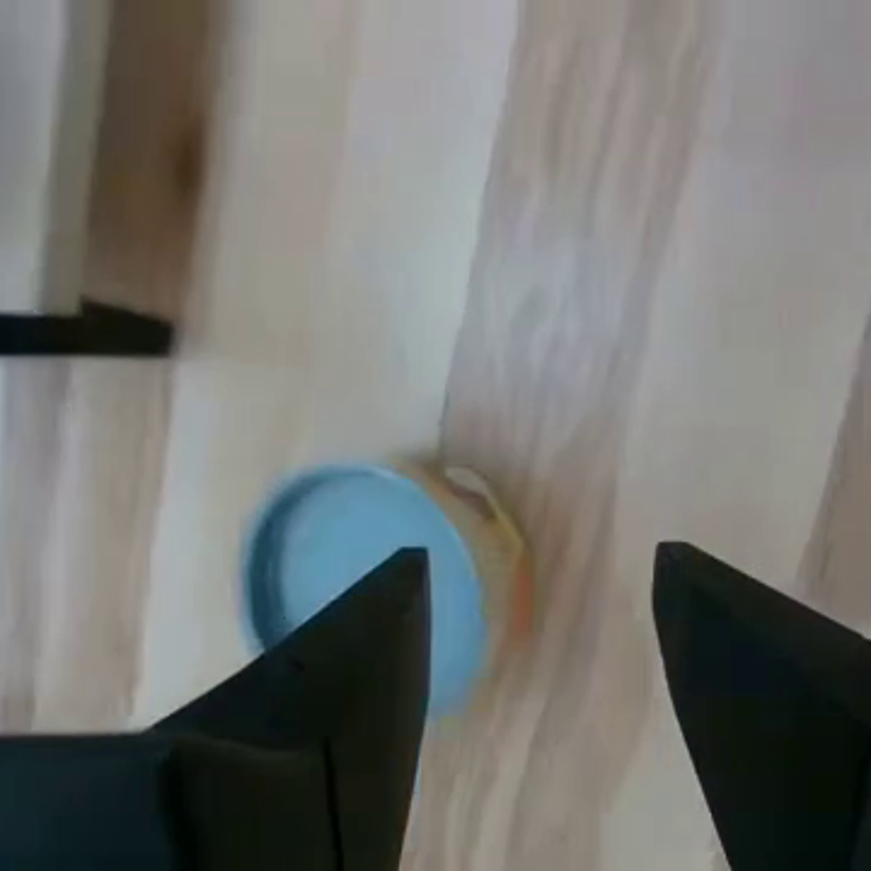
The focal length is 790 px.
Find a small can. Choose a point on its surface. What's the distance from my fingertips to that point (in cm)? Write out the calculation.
Where the fingertips would meet: at (540, 580), depth ≈ 11.0 cm
Small can: at (349, 511), depth ≈ 17.6 cm
Ahead = object depth − fingertip depth = 17.6 − 11.0 = 6.6 cm
Right of the fingertips ≈ -3.6 cm
Down from the fingertips ≈ -0.4 cm
Straight-line distance = √(ahead² + right² + down²) = √(6.6² + (-3.6)² + (-0.4)²) = 7.5 cm
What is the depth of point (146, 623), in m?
0.25
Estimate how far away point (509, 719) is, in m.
0.20
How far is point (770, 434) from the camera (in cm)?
17.1
